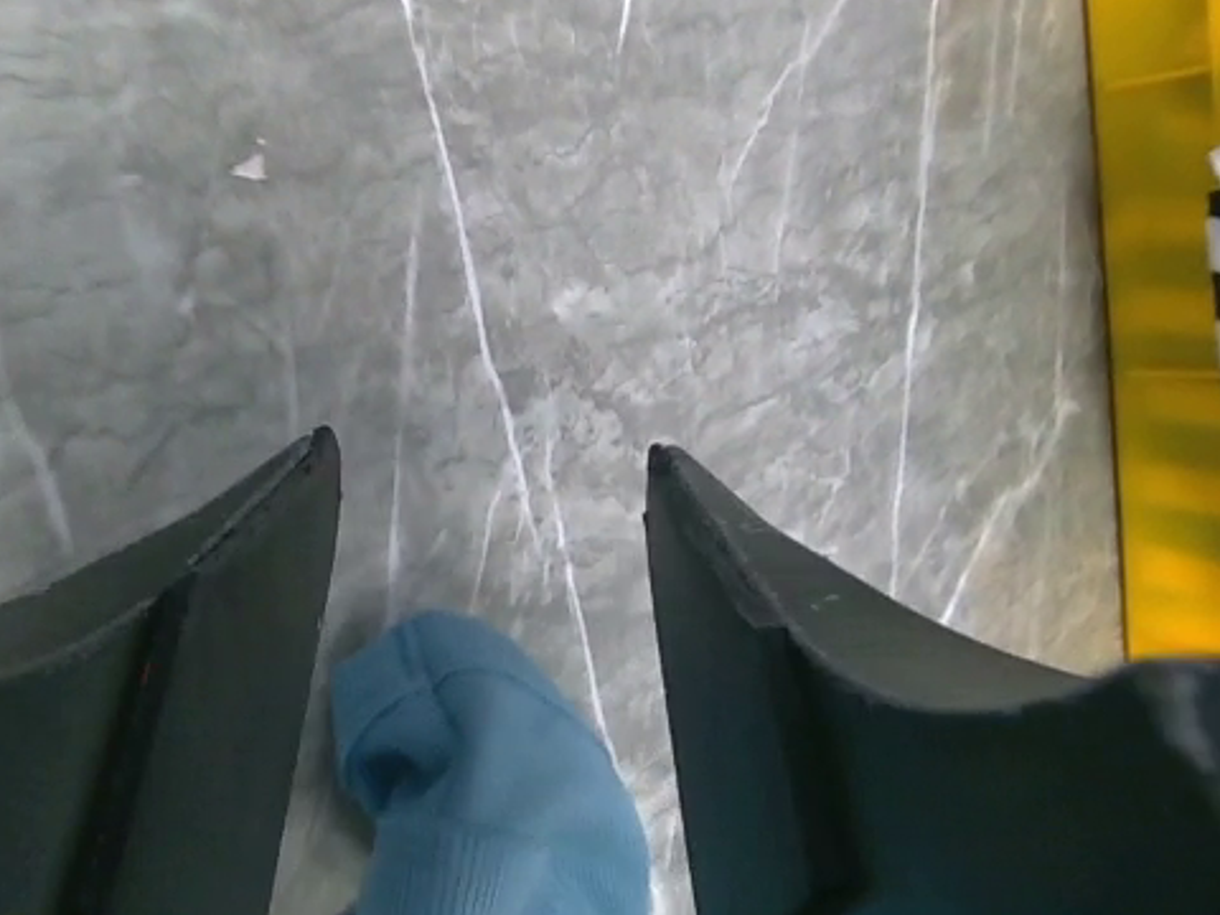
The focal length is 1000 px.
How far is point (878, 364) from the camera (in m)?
0.33
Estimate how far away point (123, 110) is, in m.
0.18
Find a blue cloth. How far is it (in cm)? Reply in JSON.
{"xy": [509, 827], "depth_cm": 18.3}
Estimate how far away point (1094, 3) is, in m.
0.43
